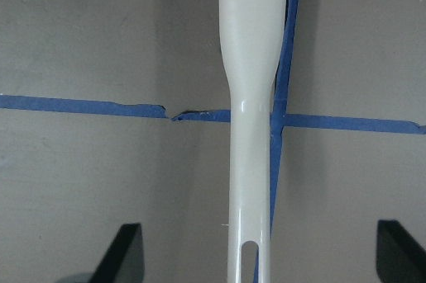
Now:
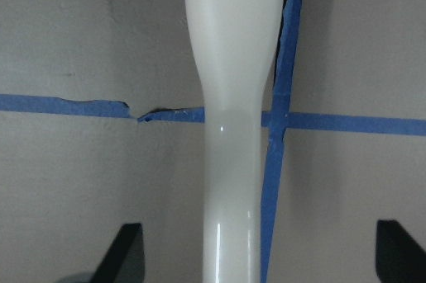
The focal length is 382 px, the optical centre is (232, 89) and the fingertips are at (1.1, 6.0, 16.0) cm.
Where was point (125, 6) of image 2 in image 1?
[167, 34]
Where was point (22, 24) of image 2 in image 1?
[89, 46]
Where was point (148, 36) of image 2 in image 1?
[183, 56]
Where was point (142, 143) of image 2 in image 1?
[174, 138]
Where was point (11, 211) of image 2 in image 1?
[65, 195]
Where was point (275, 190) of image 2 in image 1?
[276, 177]
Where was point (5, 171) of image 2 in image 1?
[64, 161]
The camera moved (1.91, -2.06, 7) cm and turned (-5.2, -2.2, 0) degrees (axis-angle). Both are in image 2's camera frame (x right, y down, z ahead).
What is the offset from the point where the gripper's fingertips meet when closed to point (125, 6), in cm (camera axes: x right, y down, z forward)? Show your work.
Same point in image 1: (167, 34)
Lens distortion: small
With the camera's turn undone = (167, 34) rotated by (5.2, 2.2, 0) degrees = (181, -2)
Parallax in x = 181 − 125 = 56 px
Pixels from centre = 181 − 232 = -51 px
Depth = (focal length × move right − pixels from centre × move ahead) / parallax = (382 × 1.91 − (-51) × 7) / 56 = (729.62 − (-357)) / 56 = 1086.62 / 56 = 19.4 cm
Right of the camera = (x − centre x) × depth / focal length = (125 − 232) × 19.4 / 382 = -5.4 cm
Down from the camera = (y − centre y) × depth / focal length = (6 − 89) × 19.4 / 382 = -4.2 cm
Offset = (right, down, depth) − fingertips = (-5.4, -4.2, 19.4) − (1.1, 6.0, 16.0) = (-6.5, -10.2, 3.4) cm
Between the fingers? no
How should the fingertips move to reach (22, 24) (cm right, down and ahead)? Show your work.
Same point in image 1: (89, 46)
Lens distortion: small
With the camera's turn undone = (89, 46) rotated by (5.2, 2.2, 0) degrees = (104, 11)
Parallax in x = 104 − 22 = 82 px
Pixels from centre = 104 − 232 = -128 px
Depth = (focal length × move right − pixels from centre × move ahead) / parallax = (382 × 1.91 − (-128) × 7) / 82 = (729.62 − (-896)) / 82 = 1625.62 / 82 = 19.8 cm
Right of the camera = (x − centre x) × depth / focal length = (22 − 232) × 19.8 / 382 = -10.9 cm
Down from the camera = (y − centre y) × depth / focal length = (24 − 89) × 19.8 / 382 = -3.4 cm
Offset = (right, down, depth) − fingertips = (-10.9, -3.4, 19.8) − (1.1, 6.0, 16.0) = (-12.0, -9.4, 3.8) cm
Between the fingers? no
